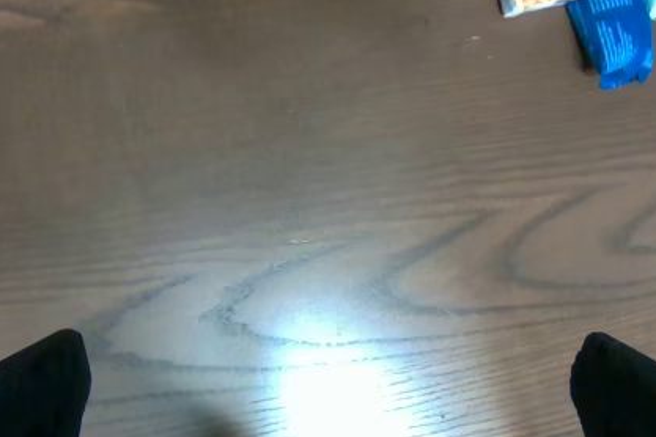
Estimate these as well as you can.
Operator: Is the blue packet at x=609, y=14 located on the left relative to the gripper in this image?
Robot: No.
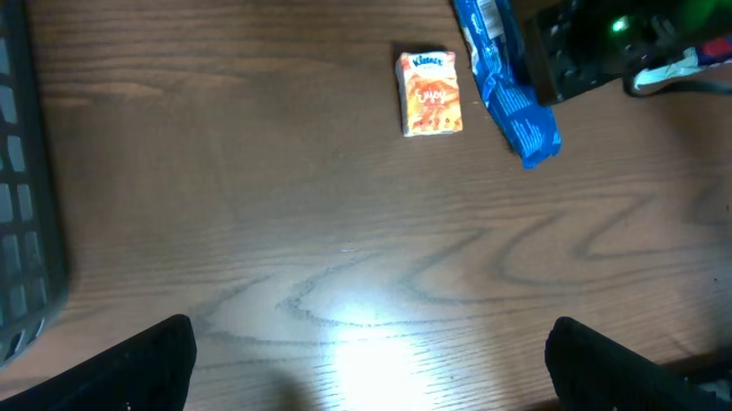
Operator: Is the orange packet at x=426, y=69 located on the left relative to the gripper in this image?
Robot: No.
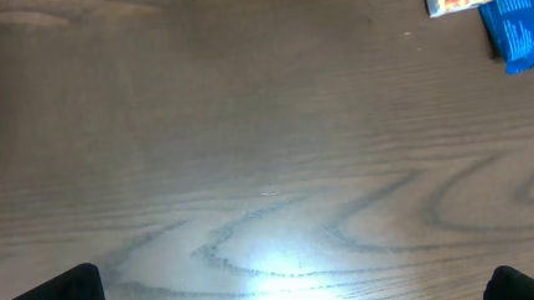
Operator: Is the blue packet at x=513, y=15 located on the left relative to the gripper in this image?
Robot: No.
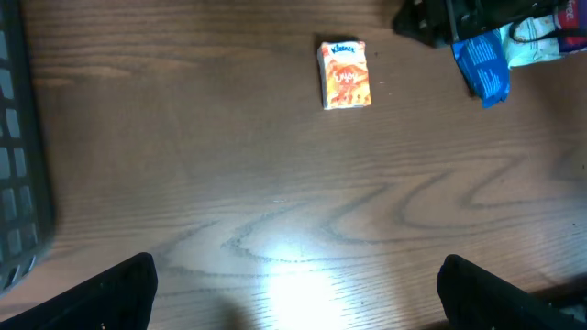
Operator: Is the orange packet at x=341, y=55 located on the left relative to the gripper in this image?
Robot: No.
